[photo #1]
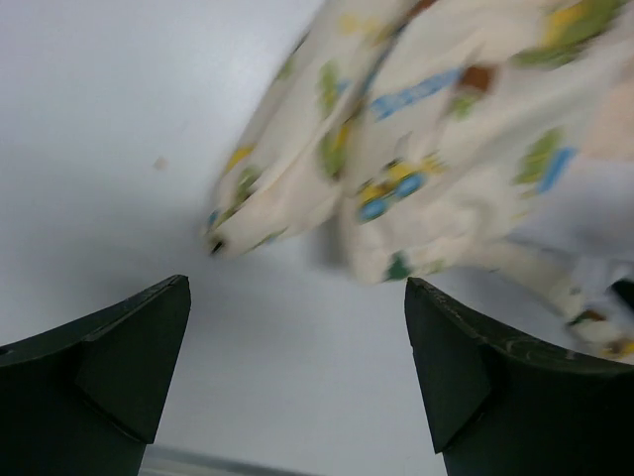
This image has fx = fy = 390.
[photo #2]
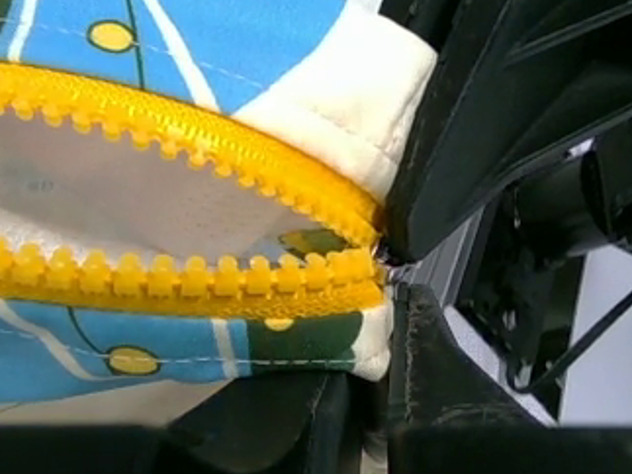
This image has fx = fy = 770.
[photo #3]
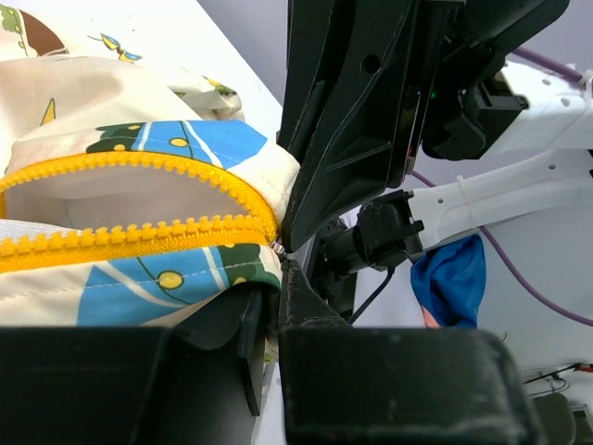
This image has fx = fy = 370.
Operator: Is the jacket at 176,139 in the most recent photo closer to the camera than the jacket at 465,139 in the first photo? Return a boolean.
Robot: true
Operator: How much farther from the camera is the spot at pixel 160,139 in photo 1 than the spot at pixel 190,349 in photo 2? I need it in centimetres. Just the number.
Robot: 16.1
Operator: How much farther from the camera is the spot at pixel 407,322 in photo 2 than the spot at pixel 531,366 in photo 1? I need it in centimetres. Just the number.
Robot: 5.1
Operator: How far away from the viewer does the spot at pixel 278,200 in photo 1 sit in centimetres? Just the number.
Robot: 22.8
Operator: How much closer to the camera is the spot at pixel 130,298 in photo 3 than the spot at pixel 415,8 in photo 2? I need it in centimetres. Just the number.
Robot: 2.1
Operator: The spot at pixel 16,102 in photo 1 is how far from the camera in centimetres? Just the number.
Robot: 23.5
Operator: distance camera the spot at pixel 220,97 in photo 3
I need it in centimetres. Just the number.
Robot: 40.1
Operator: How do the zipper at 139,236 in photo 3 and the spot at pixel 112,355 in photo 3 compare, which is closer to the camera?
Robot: spot at pixel 112,355 in photo 3
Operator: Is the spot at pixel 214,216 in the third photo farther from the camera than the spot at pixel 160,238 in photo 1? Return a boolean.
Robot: false
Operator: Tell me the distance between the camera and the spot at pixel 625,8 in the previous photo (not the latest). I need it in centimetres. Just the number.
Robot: 13.9
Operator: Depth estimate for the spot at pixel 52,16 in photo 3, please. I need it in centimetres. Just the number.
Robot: 34.2
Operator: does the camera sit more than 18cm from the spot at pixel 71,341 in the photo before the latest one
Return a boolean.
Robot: false
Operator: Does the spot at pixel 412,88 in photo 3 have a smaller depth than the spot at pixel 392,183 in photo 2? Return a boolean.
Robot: false
